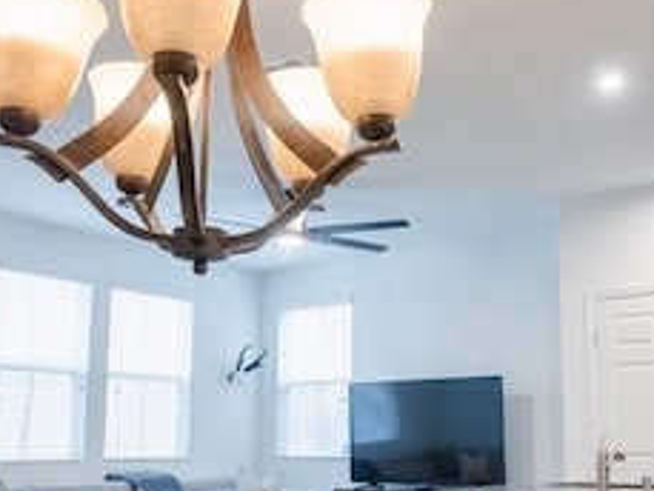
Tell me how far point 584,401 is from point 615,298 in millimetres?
742

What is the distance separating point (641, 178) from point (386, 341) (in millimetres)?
3259

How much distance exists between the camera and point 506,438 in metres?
7.07

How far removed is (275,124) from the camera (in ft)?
6.42

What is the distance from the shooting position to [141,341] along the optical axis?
8055 mm

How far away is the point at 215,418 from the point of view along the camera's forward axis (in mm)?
8509

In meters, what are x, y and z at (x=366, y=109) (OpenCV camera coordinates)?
(0.09, -0.27, 1.74)

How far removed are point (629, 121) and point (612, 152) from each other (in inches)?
20.3

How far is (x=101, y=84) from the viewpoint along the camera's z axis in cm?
225

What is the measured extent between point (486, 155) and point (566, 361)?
1.65 metres

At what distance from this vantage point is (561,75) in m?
4.06

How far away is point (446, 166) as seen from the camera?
5440mm

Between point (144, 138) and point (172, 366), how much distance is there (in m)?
6.37

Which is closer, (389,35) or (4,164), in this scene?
(389,35)

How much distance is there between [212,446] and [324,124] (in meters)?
6.70

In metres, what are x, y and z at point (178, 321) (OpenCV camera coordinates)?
(-1.43, 0.77, 8.42)

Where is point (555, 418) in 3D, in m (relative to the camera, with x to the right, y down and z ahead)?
(1.92, 1.45, 6.90)

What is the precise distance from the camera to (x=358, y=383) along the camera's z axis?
7752 millimetres

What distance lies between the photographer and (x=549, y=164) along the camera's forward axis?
17.5 feet
